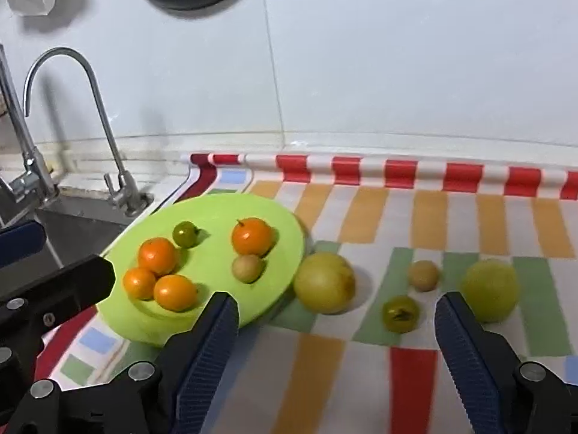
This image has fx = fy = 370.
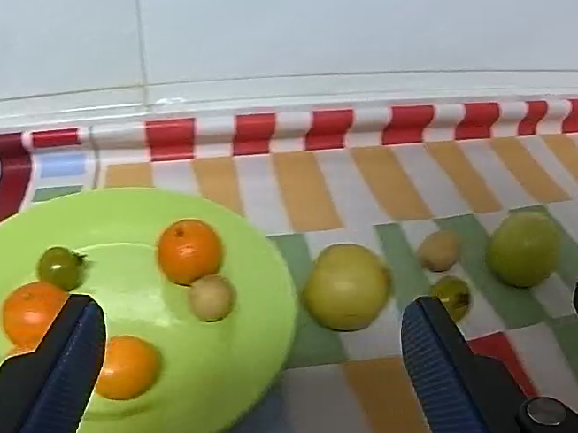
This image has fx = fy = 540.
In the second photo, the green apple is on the right.
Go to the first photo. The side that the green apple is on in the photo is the right.
